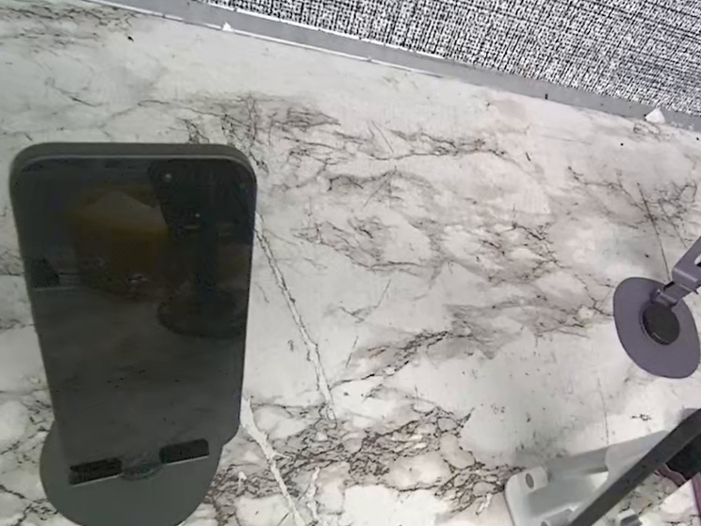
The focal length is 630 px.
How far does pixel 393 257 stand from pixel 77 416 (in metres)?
0.234

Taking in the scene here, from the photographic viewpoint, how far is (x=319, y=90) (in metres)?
0.496

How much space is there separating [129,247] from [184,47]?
29.2 cm

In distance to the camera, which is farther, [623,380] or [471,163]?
[471,163]

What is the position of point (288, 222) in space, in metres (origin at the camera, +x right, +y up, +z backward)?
(-0.037, 0.023, -0.434)

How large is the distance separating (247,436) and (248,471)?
1.8 cm

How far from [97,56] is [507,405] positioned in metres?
0.350

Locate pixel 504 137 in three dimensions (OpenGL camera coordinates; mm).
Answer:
(134, 98, -529)

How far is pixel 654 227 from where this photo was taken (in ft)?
1.730

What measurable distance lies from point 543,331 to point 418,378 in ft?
0.354

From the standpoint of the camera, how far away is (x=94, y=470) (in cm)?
28.8

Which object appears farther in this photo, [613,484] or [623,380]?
[623,380]

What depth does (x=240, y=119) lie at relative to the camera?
46.3 cm

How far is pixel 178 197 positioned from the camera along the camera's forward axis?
0.716 ft

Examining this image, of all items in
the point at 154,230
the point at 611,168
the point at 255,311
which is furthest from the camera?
the point at 611,168

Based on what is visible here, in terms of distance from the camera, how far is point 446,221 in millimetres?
470

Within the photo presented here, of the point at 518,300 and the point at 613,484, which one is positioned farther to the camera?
the point at 518,300

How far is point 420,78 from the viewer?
533mm

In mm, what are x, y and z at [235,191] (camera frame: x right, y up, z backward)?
(-37, 21, -223)

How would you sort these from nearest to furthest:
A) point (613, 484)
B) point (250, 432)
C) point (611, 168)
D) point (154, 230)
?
point (154, 230) → point (613, 484) → point (250, 432) → point (611, 168)

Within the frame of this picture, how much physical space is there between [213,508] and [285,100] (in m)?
0.274

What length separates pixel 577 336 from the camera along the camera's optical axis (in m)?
0.453

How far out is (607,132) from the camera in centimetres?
56.8
